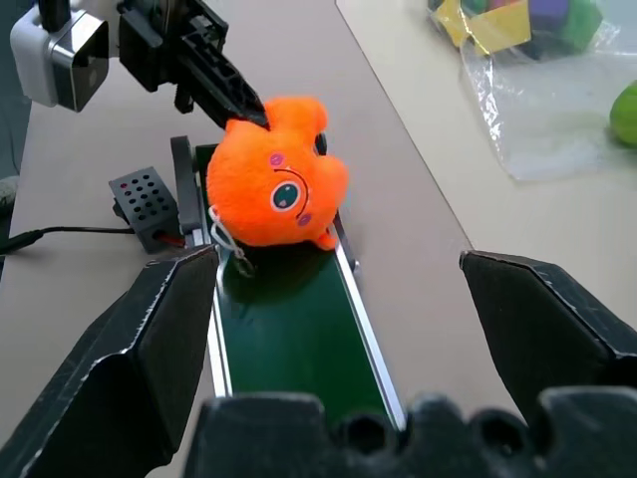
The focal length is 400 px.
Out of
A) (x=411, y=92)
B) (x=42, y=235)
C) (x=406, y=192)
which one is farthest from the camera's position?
(x=411, y=92)

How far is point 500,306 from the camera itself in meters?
0.085

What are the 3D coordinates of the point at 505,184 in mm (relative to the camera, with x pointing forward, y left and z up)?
(386, -183, 53)

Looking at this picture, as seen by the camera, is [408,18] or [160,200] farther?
[408,18]

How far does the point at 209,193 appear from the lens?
215 millimetres

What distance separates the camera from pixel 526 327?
2.98 inches

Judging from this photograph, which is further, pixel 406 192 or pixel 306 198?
pixel 406 192

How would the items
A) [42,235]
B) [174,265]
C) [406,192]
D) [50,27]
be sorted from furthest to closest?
[406,192], [42,235], [50,27], [174,265]

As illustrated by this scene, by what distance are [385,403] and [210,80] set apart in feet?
0.669

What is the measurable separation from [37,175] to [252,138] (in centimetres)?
24.8

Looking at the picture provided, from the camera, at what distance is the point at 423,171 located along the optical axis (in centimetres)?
38.7

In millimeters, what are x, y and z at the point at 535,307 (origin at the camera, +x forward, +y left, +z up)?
(73, -40, -13)

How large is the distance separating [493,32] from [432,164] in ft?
0.633

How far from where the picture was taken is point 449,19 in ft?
1.528

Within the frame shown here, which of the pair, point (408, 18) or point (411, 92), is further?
point (408, 18)

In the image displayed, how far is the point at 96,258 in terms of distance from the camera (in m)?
0.304

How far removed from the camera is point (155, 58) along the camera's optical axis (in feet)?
0.704

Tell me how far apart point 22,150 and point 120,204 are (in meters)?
0.166

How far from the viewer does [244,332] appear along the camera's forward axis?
223 millimetres

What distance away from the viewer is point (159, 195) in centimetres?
29.5

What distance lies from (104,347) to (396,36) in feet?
1.849

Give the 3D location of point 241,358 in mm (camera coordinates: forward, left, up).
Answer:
(214, 42, -65)
